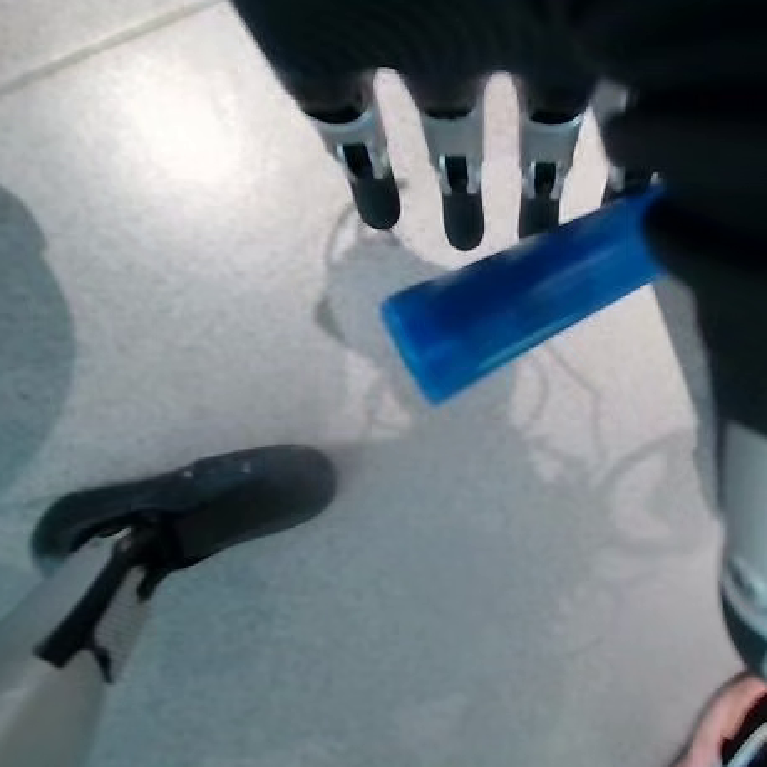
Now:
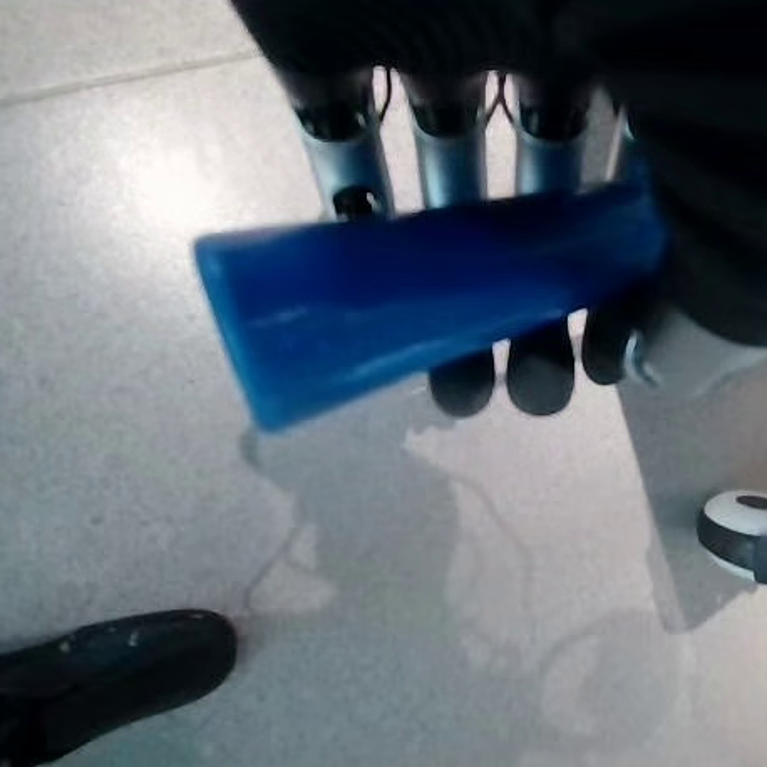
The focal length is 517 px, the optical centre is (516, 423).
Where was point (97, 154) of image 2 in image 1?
[120, 122]
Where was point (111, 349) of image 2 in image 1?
[173, 315]
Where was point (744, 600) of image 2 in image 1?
out of view
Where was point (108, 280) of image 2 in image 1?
[156, 249]
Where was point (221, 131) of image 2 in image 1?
[231, 77]
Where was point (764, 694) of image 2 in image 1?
out of view
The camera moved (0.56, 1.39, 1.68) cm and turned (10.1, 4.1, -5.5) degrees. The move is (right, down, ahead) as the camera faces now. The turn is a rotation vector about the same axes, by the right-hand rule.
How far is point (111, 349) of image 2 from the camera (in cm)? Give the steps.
Same point in image 1: (173, 315)
Lens distortion: small
Corrected for the turn = (173, 315) rotated by (-10.1, -4.1, 5.5) degrees = (136, 370)
Shift in x = 136 - 111 = 25 px
Pixels from centre = 136 - 516 = -380 px
Depth = (focal length * move right - pixels from centre * move ahead) / shift = (517 * 0.56 - (-380) * 1.68) / 25 = (289.52 - (-638.4)) / 25 = 927.92 / 25 = 37.1 cm
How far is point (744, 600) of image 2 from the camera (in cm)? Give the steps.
Same point in image 1: out of view, so can't triangulate
Estimated depth ~ 64.4 cm
